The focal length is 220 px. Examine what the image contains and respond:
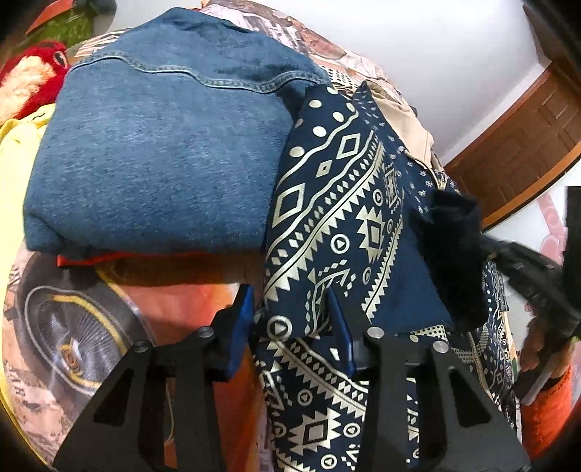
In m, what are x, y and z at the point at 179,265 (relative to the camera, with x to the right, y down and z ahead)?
(-0.083, 0.023, 0.151)

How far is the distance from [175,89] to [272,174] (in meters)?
0.09

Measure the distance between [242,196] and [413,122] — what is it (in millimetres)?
374

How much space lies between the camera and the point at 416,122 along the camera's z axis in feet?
1.07

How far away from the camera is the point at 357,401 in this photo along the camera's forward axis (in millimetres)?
115

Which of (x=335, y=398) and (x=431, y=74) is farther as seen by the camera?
(x=431, y=74)

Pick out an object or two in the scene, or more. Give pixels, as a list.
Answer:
- wooden door (515, 152)
- red plush toy (29, 76)
- printed bedsheet (72, 326)

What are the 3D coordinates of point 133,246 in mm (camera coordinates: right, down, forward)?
(-76, 6, 87)

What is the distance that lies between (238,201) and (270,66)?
13.6 centimetres

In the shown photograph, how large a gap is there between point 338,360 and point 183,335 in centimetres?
10.5

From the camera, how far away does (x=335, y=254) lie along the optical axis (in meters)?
0.12

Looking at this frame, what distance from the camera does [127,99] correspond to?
0.08 m

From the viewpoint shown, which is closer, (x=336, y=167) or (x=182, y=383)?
(x=182, y=383)

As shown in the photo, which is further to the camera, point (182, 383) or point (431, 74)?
point (431, 74)

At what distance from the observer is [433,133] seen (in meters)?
1.55

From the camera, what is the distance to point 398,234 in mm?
172

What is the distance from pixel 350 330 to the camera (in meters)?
0.08

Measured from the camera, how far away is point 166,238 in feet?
0.31
